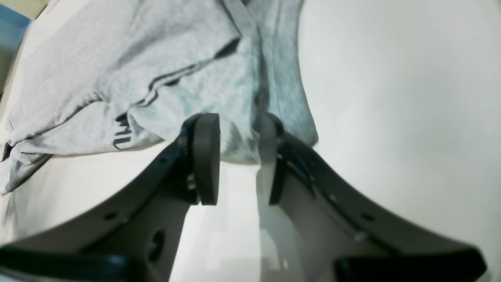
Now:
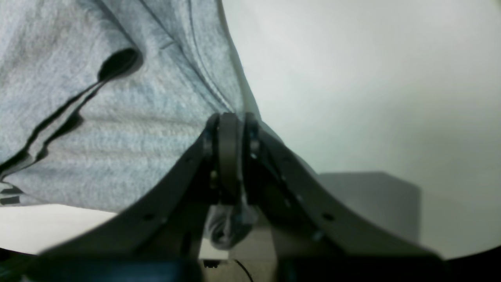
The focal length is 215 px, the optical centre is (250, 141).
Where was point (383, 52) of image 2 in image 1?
out of view
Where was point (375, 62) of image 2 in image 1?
out of view
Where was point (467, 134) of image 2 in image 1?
out of view
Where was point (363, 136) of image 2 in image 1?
out of view
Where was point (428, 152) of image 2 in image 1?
out of view
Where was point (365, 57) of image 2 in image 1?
out of view
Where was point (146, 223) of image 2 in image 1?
on the gripper
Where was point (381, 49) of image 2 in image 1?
out of view
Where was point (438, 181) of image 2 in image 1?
out of view
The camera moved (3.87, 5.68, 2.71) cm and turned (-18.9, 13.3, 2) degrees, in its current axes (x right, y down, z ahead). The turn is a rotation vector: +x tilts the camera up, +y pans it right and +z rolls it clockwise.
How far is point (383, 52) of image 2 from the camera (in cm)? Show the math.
In image 1: out of view, so can't triangulate
Depth by eye: about 10.2 cm
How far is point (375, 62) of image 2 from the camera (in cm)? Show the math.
In image 1: out of view, so can't triangulate
Depth by eye: about 10.3 cm
